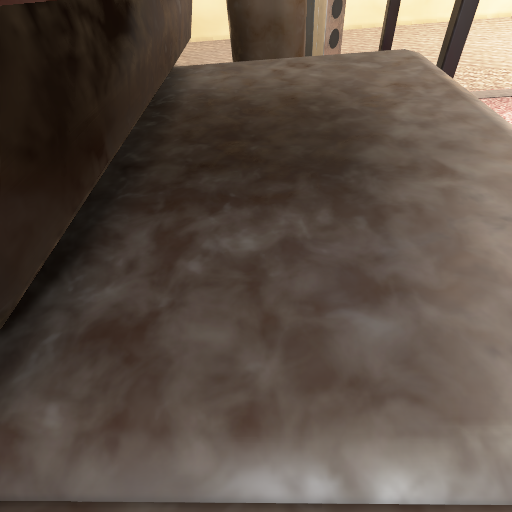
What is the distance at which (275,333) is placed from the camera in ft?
0.759

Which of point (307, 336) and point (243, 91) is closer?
point (307, 336)

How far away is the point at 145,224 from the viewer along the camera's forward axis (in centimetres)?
33.2

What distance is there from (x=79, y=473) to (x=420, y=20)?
3.932 m

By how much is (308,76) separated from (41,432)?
0.670 metres

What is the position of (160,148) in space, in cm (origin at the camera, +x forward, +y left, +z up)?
(45.1, 13.6, 15.3)

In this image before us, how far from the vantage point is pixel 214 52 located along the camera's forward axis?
9.012 feet

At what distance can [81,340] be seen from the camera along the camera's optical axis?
0.239m

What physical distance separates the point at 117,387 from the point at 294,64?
70.9cm

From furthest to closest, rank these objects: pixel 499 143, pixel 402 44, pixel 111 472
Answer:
pixel 402 44 > pixel 499 143 > pixel 111 472

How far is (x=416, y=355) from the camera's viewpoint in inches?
8.36

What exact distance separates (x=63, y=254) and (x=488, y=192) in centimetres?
43.3

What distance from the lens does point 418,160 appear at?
38.1 cm

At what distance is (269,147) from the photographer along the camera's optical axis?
43.0cm

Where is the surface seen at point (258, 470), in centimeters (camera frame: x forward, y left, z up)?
(17.9, -0.1, -12.1)

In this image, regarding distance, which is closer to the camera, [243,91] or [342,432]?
[342,432]

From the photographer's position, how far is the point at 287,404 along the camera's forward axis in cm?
19.6

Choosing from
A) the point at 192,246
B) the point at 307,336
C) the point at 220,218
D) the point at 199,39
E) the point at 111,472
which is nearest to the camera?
the point at 111,472

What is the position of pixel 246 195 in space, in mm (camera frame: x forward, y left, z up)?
(355, 11, 68)

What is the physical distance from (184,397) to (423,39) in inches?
130.40

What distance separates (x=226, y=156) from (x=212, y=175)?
0.047 metres

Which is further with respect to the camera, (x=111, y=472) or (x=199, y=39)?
(x=199, y=39)

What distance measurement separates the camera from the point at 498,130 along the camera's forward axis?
1.373 feet
